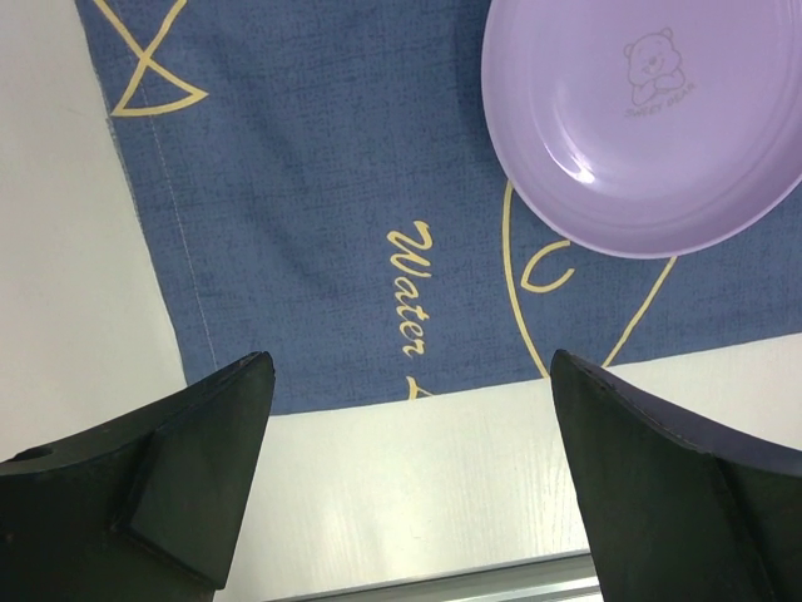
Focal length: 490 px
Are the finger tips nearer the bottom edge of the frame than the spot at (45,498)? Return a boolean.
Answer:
False.
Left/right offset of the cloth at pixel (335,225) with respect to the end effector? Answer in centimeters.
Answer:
4.4 cm left.
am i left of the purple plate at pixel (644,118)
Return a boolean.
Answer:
True
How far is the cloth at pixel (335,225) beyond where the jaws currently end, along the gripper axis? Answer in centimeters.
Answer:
13.3 cm.
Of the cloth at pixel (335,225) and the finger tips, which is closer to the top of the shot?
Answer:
The cloth at pixel (335,225).
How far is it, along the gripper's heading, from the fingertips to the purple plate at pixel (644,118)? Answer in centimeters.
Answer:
17.5 cm.
